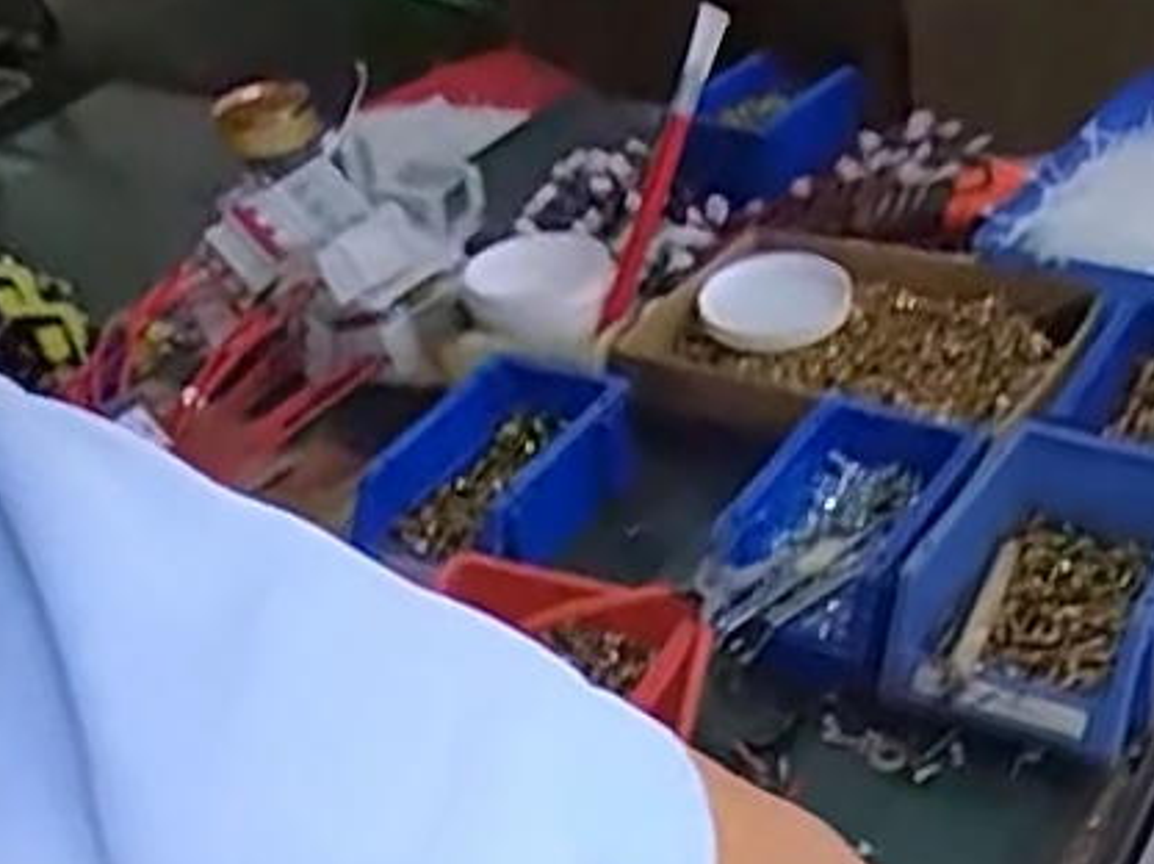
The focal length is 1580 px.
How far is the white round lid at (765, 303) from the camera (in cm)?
103.8
